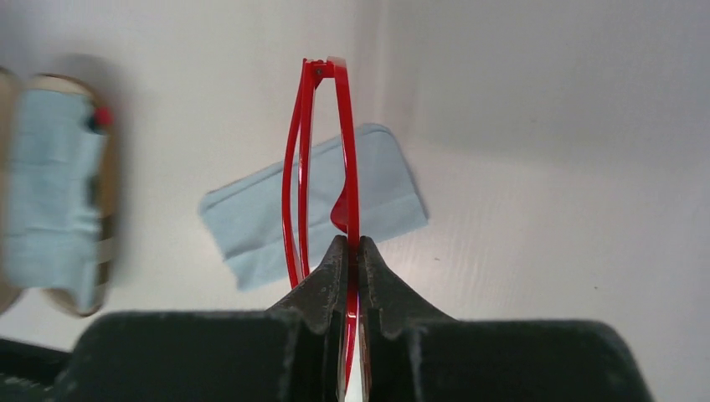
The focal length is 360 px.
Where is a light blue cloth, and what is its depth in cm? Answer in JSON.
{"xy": [53, 226], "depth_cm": 23.1}
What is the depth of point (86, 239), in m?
0.231
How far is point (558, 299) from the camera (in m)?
0.219
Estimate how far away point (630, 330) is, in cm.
21.8
